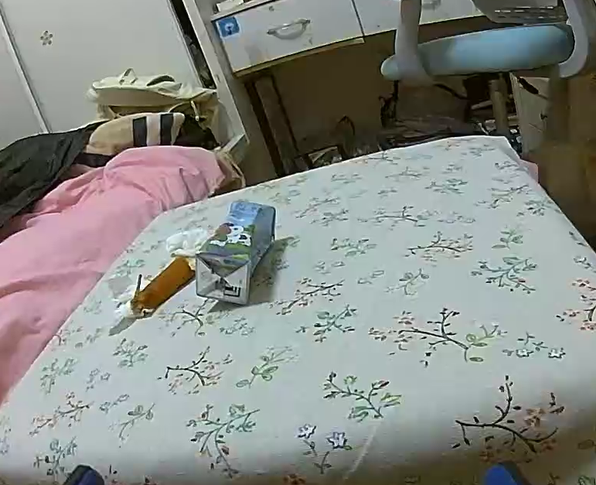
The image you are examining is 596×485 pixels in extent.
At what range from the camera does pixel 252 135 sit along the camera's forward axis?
1497 mm

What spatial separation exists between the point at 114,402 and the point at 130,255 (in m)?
0.320

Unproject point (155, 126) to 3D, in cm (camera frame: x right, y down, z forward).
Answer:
(-32.0, -27.5, 104.0)

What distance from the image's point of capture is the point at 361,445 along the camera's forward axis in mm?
218

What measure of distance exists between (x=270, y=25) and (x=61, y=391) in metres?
1.278

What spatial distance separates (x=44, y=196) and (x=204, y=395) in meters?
0.769

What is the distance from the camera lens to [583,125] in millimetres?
970

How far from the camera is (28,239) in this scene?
2.269 ft

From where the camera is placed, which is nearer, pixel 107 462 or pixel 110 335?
pixel 107 462

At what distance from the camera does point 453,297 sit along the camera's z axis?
0.302 meters

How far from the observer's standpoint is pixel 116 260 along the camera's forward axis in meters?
0.597

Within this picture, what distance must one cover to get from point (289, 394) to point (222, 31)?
135.4 cm

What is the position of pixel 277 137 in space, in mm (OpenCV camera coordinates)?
(-73, -393, 1744)

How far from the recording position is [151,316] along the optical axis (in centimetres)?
42.2

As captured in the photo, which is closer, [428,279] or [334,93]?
[428,279]

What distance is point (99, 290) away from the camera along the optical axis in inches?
20.67

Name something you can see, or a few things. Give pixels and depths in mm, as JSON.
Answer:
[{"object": "crushed blue-and-white drink carton", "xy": [238, 253], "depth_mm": 372}, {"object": "floral-clothed table", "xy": [372, 361], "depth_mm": 267}, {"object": "blue desk chair", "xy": [488, 5], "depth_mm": 733}]

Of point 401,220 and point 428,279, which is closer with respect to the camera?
point 428,279
